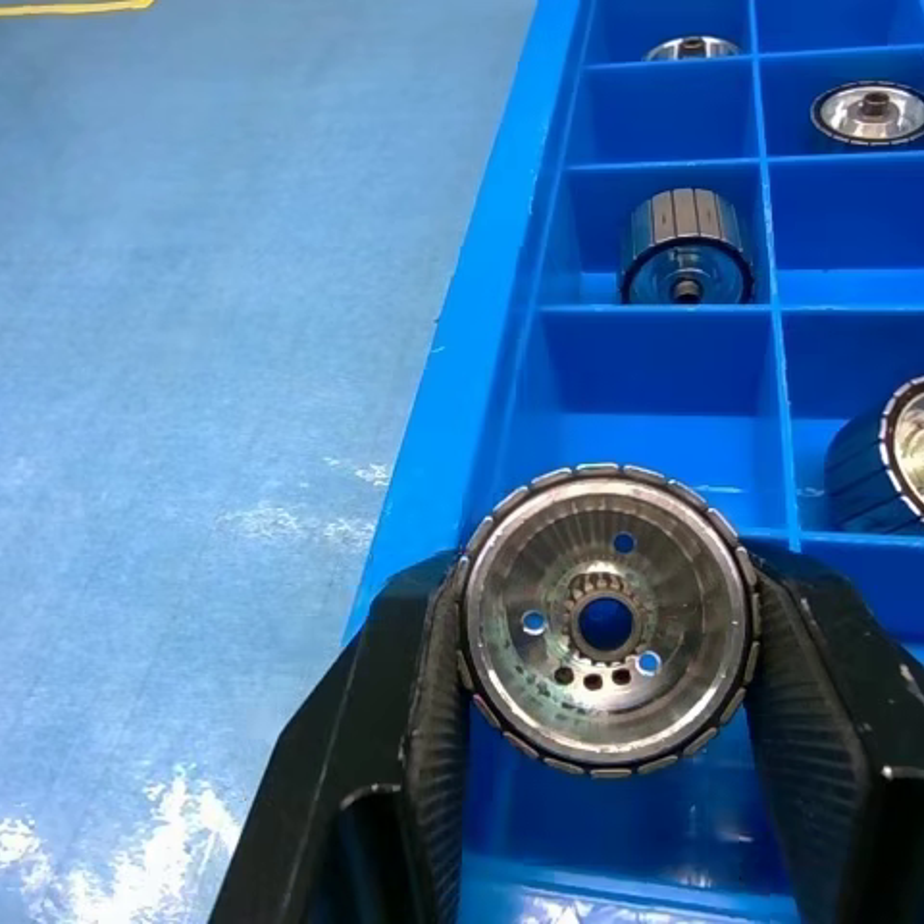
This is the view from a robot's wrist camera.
Prompt: Planning a pinch grasp on the metal roller: how wide is it (cm)? No need to be exact. Digits only.
Response: 4

Prompt: Distance of the metal roller from the lens (cm)? No need to be exact. Digits only.
Response: 10

